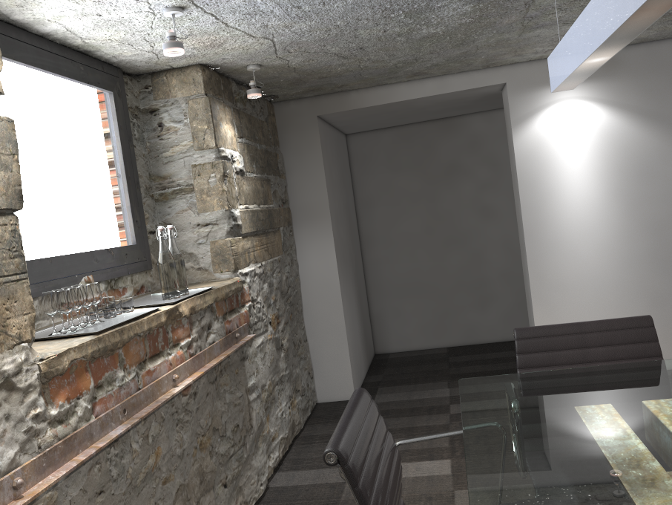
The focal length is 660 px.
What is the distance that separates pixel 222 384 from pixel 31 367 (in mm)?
1363

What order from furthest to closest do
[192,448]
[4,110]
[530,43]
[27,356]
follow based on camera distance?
[530,43] → [192,448] → [4,110] → [27,356]

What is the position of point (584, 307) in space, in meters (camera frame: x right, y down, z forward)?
(1.66, 0.37, 4.38)

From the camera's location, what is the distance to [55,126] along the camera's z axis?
260cm

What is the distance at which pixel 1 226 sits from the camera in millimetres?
1619

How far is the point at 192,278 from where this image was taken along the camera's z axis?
3.35 metres

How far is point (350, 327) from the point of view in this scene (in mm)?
4854

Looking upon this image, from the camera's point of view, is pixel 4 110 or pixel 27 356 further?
pixel 4 110

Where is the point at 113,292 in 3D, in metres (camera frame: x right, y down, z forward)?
(-0.97, 0.17, 2.88)

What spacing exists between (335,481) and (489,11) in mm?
2376

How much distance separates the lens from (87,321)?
2233 mm

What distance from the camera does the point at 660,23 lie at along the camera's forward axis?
12.1 feet

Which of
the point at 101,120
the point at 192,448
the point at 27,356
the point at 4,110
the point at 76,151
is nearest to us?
the point at 27,356

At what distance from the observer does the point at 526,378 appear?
216cm

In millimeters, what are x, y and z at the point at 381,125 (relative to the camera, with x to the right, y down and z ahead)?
(390, -1086, 5610)

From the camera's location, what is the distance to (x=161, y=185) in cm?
335

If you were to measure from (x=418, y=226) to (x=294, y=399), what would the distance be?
233 centimetres

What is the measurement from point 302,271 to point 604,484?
343 centimetres

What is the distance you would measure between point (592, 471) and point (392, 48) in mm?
2594

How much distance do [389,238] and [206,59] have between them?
305cm

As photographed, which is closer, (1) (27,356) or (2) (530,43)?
(1) (27,356)

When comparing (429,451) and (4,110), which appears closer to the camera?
(4,110)

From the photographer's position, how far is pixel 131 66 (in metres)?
3.15
